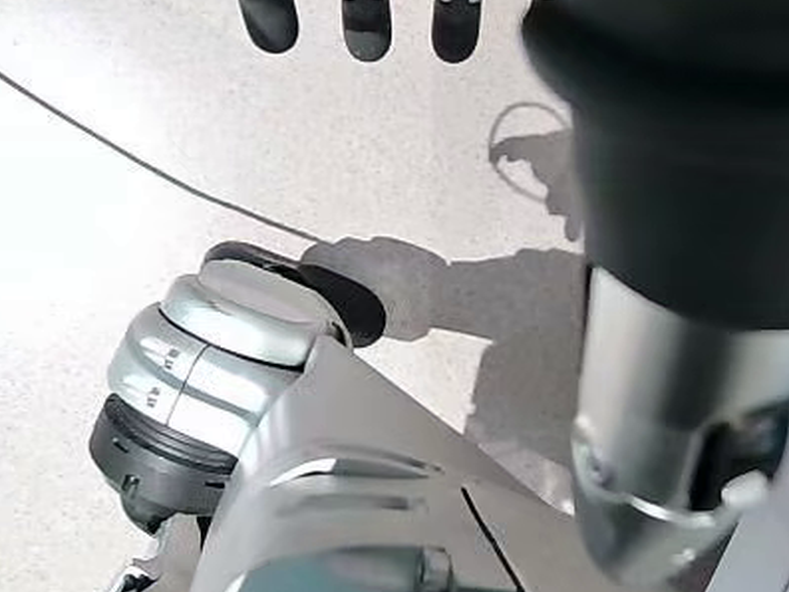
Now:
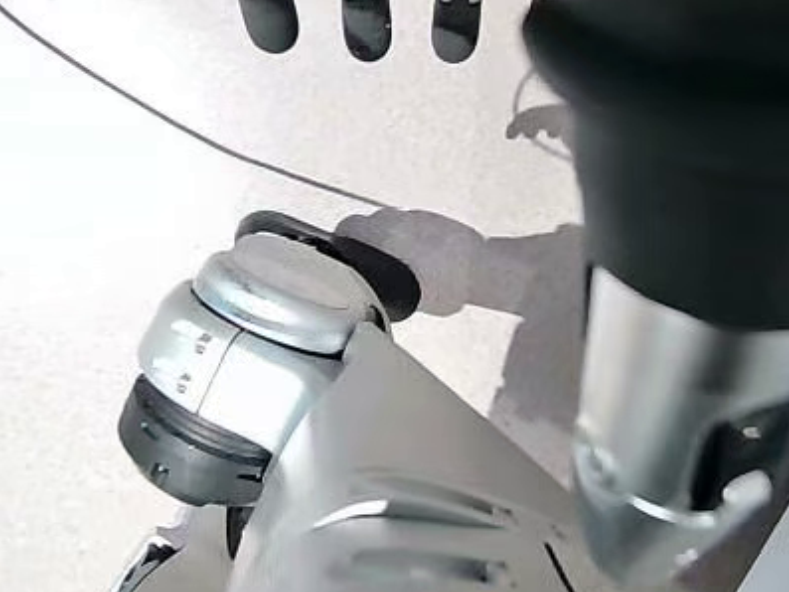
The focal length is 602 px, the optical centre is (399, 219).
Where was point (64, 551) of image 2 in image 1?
out of view
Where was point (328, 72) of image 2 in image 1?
[290, 107]
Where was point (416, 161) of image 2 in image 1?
[378, 190]
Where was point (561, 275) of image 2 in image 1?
[522, 296]
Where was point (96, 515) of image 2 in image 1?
[64, 559]
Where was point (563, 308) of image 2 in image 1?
[525, 327]
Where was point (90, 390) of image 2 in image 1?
[56, 430]
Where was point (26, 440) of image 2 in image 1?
out of view
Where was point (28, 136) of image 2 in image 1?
out of view
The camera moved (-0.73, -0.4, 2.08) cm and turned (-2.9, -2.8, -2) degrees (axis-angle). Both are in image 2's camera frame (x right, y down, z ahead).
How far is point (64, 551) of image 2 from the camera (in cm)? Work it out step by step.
In image 1: out of view, so can't triangulate
Depth by eye: about 56.9 cm
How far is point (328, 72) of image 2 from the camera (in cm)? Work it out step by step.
In image 1: (290, 107)
Lens distortion: small
With the camera's turn undone = (290, 107) rotated by (2.9, 2.8, 2) degrees = (324, 73)
Shift in x = 324 - 328 = -4 px, too small to triangulate
Depth by eye: about 61.0 cm
